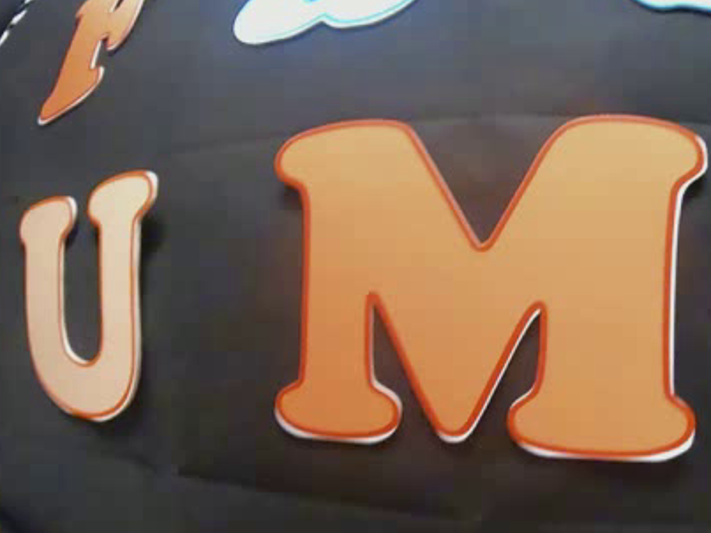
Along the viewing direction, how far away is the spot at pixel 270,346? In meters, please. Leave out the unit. 0.503
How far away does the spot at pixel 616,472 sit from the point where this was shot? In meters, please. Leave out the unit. 0.387
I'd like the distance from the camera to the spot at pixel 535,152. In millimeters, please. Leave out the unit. 429
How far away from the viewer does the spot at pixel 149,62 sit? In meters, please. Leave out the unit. 0.625
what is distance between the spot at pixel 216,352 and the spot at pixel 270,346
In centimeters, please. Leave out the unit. 6.3
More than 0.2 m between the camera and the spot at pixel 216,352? Yes
